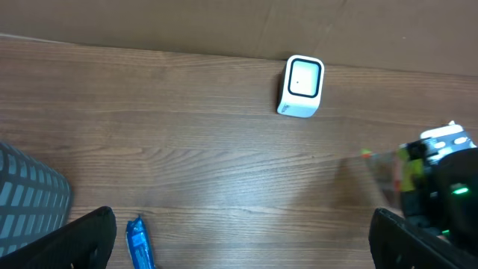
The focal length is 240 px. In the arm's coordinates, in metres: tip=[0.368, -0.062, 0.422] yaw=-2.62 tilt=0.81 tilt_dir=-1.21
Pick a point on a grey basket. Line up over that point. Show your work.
Grey basket: pixel (35, 189)
Where the gripper would land: (204, 221)
Gap right in the picture ≈ -0.239 m
Gap up in the picture ≈ 0.038 m
Picture right, in the arm's axes = (cos(yaw), sin(yaw)) = (cos(-2.62), sin(-2.62)) = (-0.867, -0.498)
Picture up, in the arm's axes = (-sin(yaw), cos(yaw)) = (0.498, -0.867)
Move = gap right × picture right + gap up × picture up = -0.239 × (-0.867, -0.498) + 0.038 × (0.498, -0.867) = (0.226, 0.086) m
Target = tip + move = (0.368, -0.062) + (0.226, 0.086) = (0.594, 0.024) m
Distance to move = √(0.226² + 0.086²) = 0.242 m
Lined up already (within 0.02 m)? 0.242 ≥ 0.02, so no
